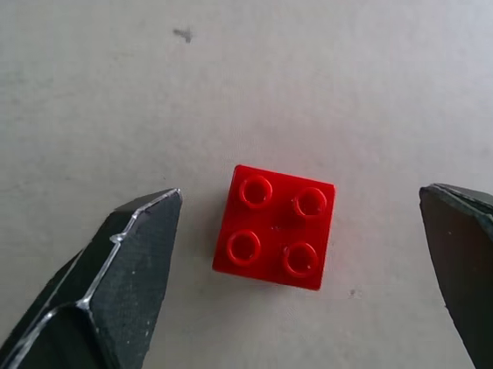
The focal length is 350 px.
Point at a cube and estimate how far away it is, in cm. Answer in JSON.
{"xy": [278, 226], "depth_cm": 10.2}
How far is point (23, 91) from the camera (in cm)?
13.7
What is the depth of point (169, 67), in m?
0.15
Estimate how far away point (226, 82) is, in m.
0.15
